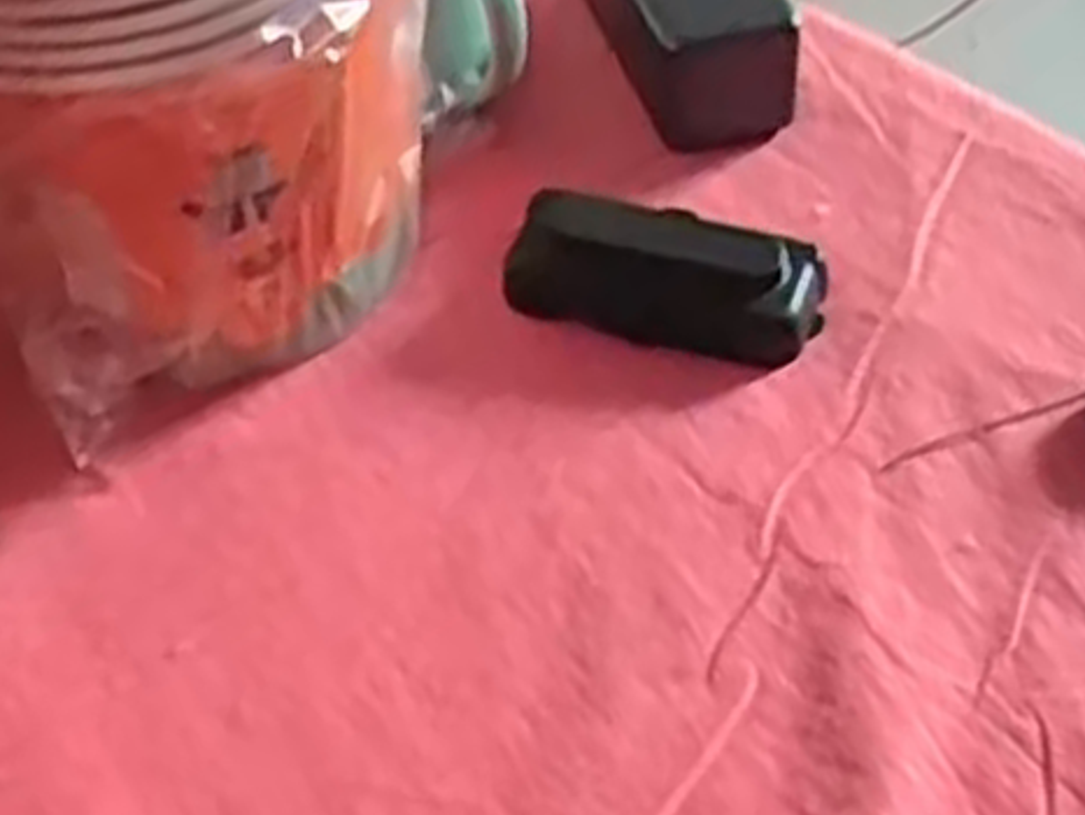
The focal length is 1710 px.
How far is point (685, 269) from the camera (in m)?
0.578
